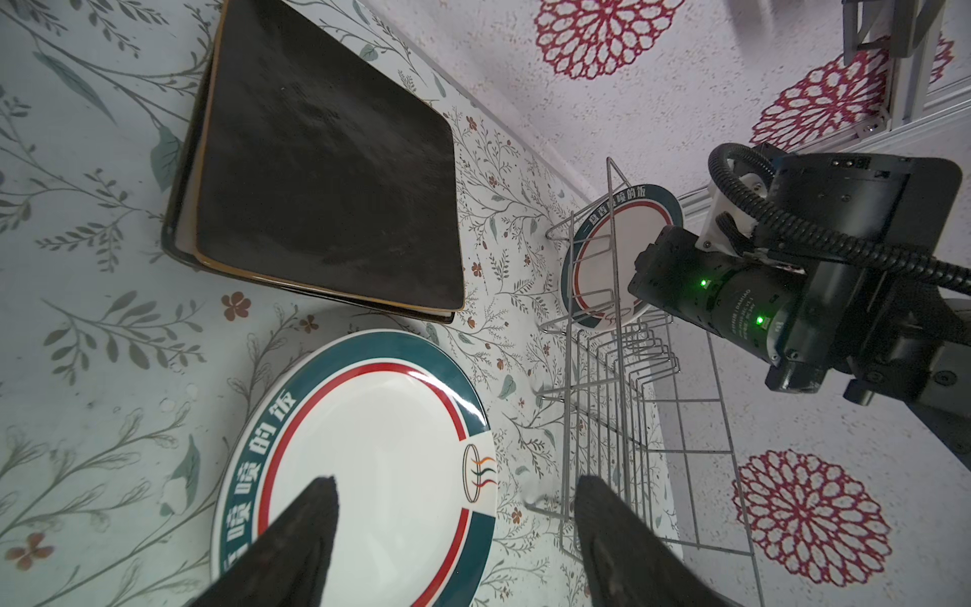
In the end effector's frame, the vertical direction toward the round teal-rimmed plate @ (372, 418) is down.
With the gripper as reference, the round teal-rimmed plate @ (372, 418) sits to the left.
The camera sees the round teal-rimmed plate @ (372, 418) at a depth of 10.0 inches.
